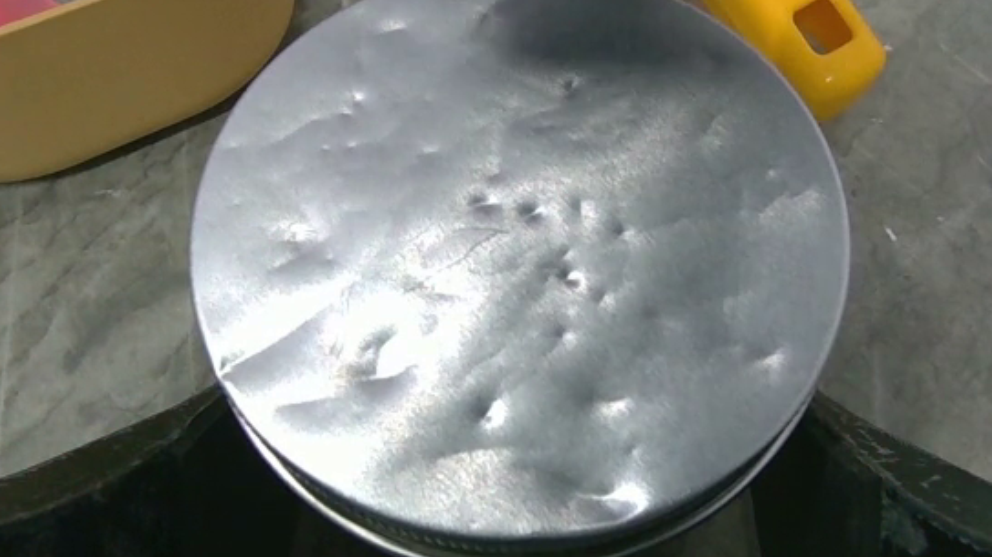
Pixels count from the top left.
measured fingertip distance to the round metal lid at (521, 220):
5.8 centimeters
